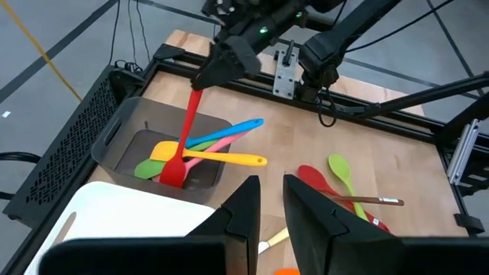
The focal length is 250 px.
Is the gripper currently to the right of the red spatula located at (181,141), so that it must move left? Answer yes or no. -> yes
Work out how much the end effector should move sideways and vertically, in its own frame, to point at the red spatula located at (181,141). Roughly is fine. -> left: 11 cm / down: 8 cm
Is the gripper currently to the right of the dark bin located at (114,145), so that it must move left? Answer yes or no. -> yes
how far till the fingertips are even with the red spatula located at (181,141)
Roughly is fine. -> 27 cm
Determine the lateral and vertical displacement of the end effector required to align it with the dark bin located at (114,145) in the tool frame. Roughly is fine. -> left: 24 cm / down: 10 cm
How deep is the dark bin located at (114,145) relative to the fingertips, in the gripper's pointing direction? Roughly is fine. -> 30 cm
